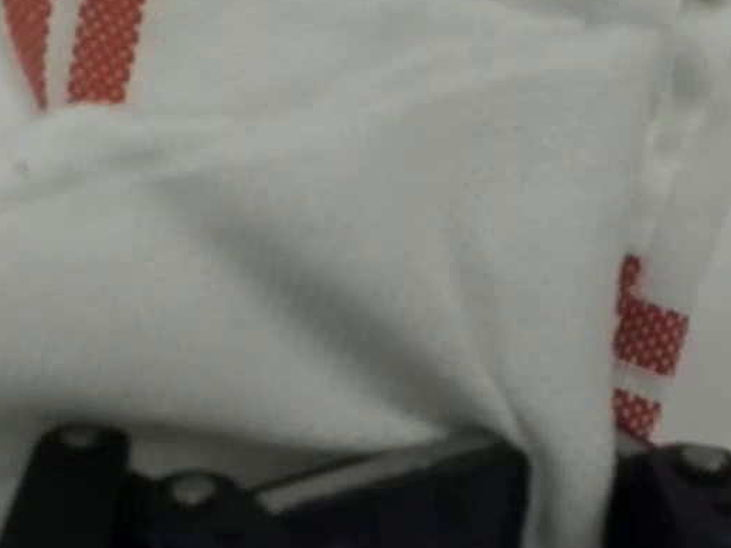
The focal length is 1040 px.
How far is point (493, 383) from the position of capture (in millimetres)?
141

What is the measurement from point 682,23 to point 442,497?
3.68 inches

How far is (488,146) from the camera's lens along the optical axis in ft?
0.47

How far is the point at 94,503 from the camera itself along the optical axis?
0.12 m

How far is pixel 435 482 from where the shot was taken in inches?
5.11

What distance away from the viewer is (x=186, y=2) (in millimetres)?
163

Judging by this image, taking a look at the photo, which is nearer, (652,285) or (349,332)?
(349,332)

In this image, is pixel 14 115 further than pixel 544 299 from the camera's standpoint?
Yes

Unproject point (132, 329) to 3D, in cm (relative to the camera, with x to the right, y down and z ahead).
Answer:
(-3.2, 0.8, 13.9)

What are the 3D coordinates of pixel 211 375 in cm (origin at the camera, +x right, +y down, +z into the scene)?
(-2.1, 1.4, 14.1)

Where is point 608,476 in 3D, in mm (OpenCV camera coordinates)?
(32, 27, 139)

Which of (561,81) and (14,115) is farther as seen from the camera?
(14,115)

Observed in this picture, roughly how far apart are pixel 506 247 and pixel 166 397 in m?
0.05

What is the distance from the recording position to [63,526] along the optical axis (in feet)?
0.36

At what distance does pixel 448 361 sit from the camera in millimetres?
141

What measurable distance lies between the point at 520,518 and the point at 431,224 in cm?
4.2

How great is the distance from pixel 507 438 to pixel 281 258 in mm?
39

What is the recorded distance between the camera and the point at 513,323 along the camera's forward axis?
14.0 centimetres

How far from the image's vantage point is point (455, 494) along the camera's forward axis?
5.19 inches
